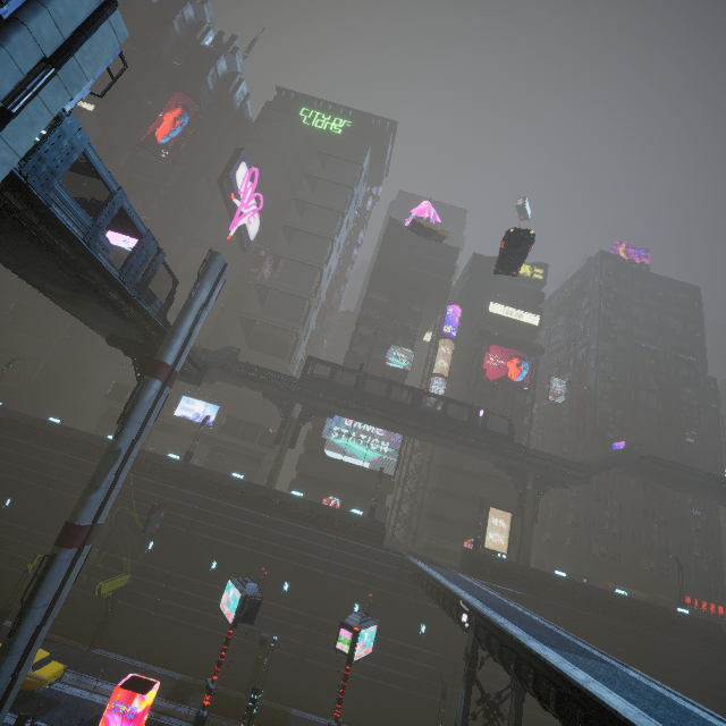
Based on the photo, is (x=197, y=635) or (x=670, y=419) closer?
(x=197, y=635)

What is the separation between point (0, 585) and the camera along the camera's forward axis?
92.1 feet

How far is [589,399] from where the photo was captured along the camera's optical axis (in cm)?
5000

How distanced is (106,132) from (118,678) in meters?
76.5

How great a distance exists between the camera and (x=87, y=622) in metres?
27.8

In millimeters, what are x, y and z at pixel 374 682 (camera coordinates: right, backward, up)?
(922, -28094, -24714)

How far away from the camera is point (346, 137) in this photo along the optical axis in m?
68.8

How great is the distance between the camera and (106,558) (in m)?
29.2

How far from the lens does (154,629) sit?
28.1m

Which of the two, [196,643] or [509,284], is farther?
[509,284]

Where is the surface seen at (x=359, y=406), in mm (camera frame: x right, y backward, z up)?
(-396, -36188, -4354)

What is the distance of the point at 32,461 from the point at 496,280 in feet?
191

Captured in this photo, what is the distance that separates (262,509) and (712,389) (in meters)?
64.2

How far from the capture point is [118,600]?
28.0 meters

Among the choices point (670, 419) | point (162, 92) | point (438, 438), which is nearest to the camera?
point (438, 438)

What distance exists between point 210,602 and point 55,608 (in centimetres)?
1333

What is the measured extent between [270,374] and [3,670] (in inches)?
962

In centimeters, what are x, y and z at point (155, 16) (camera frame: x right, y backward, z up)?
(-3910, -6856, 6546)

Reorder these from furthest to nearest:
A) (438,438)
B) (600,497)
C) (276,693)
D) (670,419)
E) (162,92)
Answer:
(162,92), (670,419), (600,497), (438,438), (276,693)

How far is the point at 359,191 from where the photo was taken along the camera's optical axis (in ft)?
234

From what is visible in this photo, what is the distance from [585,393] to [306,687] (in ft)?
156

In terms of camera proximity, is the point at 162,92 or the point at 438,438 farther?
the point at 162,92

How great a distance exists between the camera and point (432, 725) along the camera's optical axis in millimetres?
27656
